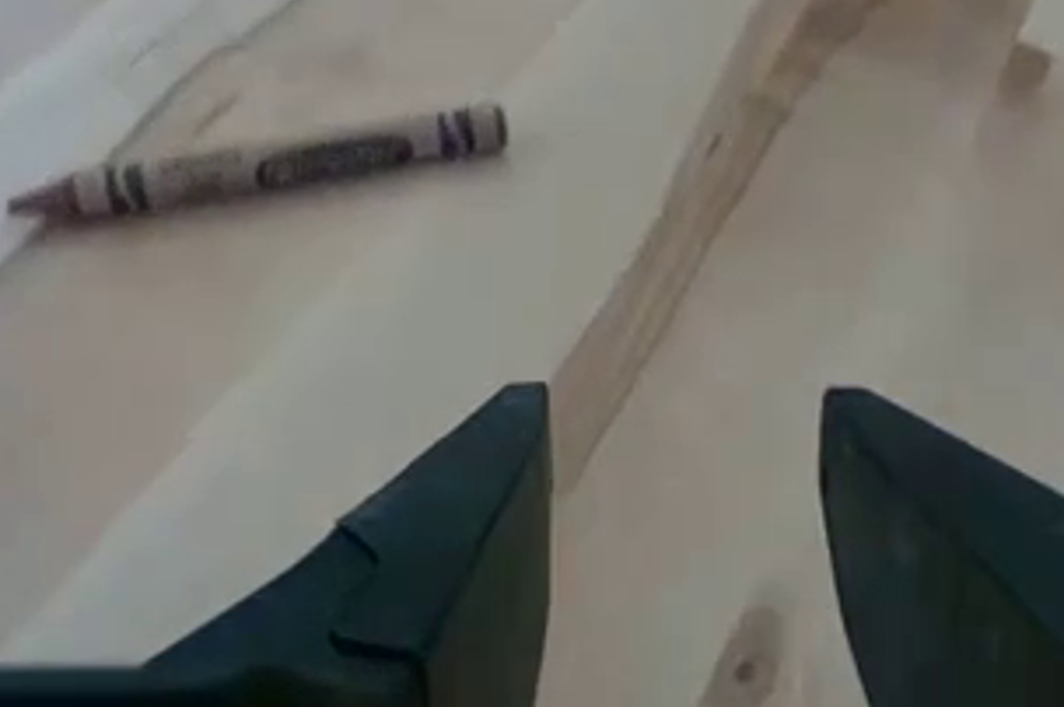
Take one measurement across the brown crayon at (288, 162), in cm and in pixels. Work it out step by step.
Physical size ~ 9.2 cm
Endpoints: (8, 209), (506, 126)
Size in the image = sqrt((506 - 8)**2 + (209 - 126)**2) = 505 px
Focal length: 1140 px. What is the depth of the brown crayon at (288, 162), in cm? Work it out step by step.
Depth = focal length * physical size / size in the image = 1140 * 9.2 / 505 = 20.8 cm
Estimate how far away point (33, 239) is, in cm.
20.4
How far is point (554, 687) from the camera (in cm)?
15.8
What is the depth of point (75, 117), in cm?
22.4
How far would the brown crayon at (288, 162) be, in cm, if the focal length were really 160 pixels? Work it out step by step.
Depth = focal length * physical size / size in the image = 160 * 9.2 / 505 = 2.9 cm
